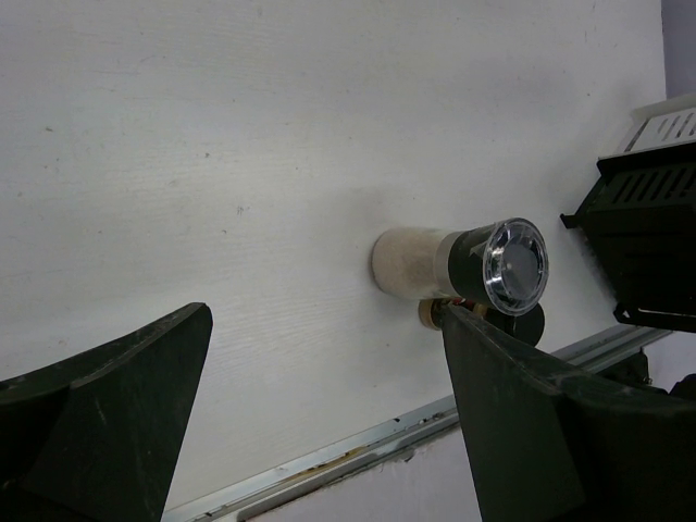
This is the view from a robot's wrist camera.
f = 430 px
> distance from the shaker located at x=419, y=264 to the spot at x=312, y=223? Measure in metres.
0.091 meters.
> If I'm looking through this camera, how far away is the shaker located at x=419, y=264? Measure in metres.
0.322 meters.
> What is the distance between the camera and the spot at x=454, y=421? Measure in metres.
0.431 meters.
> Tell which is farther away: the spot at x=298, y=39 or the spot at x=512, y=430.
The spot at x=298, y=39.
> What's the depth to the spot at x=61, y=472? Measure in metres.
0.071 meters.
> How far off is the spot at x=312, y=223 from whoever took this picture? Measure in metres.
0.345 meters.
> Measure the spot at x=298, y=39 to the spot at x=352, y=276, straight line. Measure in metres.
0.195 meters.
